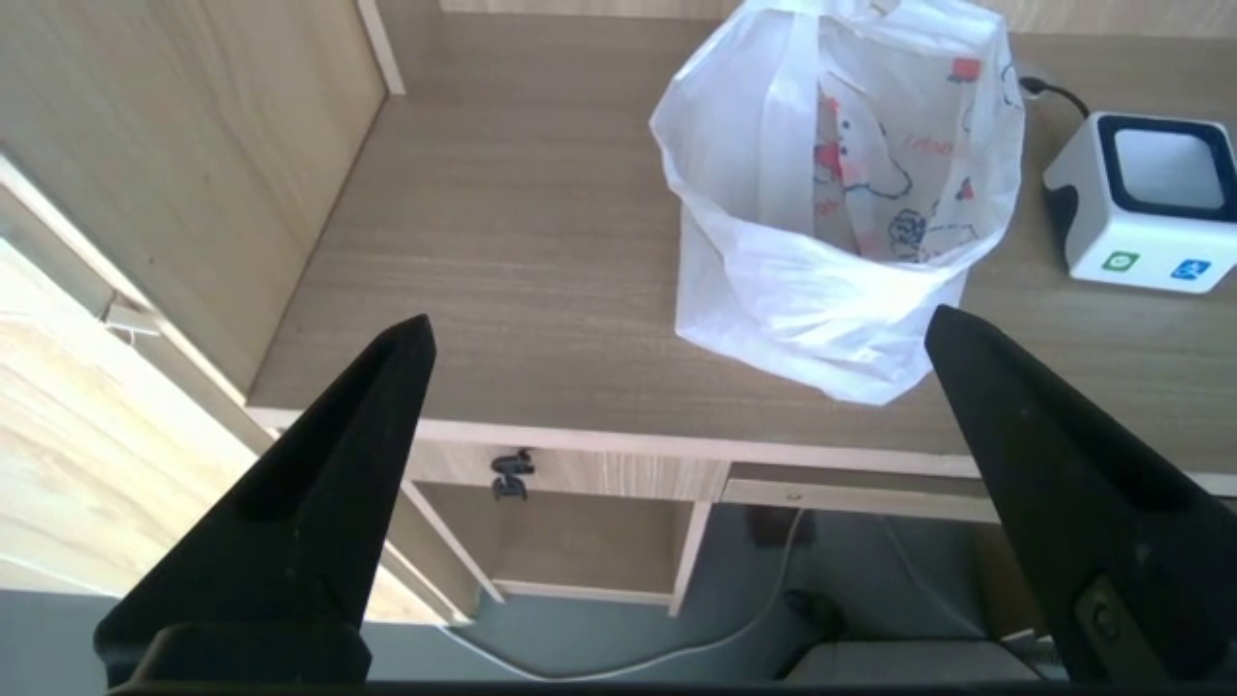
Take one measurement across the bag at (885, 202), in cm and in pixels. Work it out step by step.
Physical span ≈ 19.1 cm
Edges: (683, 202), (1013, 202)
Span in pixels = 1013 - 683 = 330 px
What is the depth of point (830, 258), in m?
0.329
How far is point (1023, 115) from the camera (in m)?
0.411
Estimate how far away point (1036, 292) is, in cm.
44.3
